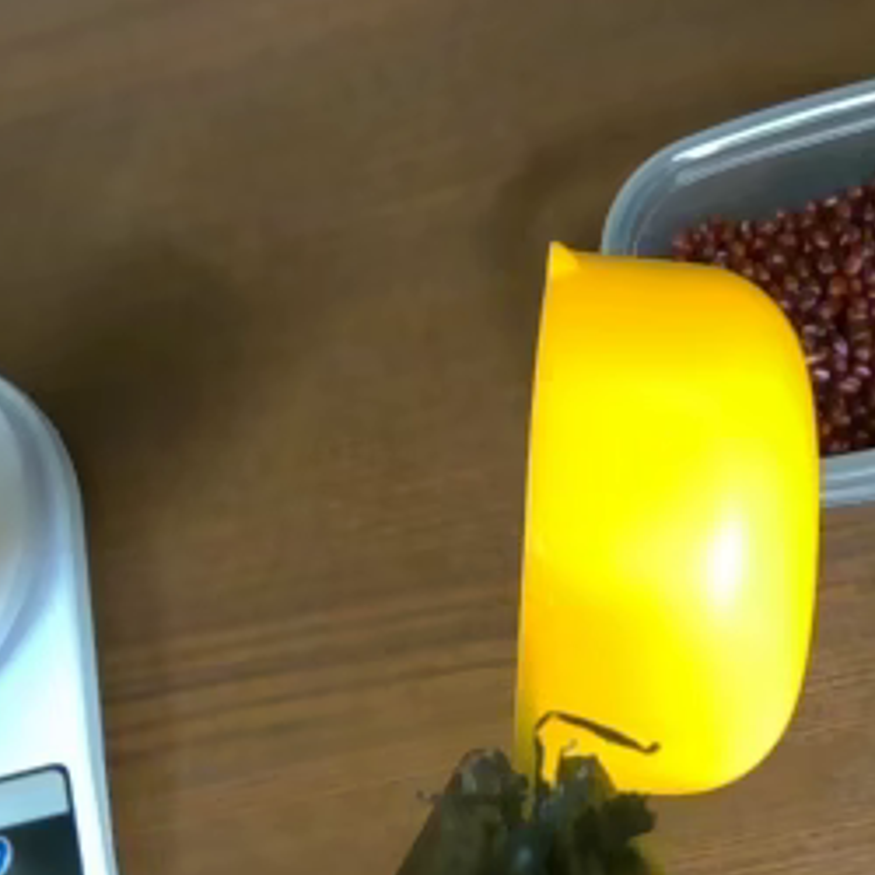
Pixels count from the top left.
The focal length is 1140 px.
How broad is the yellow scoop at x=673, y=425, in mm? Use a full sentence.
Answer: The real-world width of the yellow scoop at x=673, y=425 is close to 26 mm.
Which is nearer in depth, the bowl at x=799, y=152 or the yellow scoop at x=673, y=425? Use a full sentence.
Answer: Of the bowl at x=799, y=152 and the yellow scoop at x=673, y=425, the camera is closer to the yellow scoop.
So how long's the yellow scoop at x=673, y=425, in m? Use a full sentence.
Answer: A ruler laid along the yellow scoop at x=673, y=425 would read about 0.050 m.
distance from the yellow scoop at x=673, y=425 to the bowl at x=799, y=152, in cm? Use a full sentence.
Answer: The vector from the yellow scoop at x=673, y=425 to the bowl at x=799, y=152 has a length of 26.8 cm.
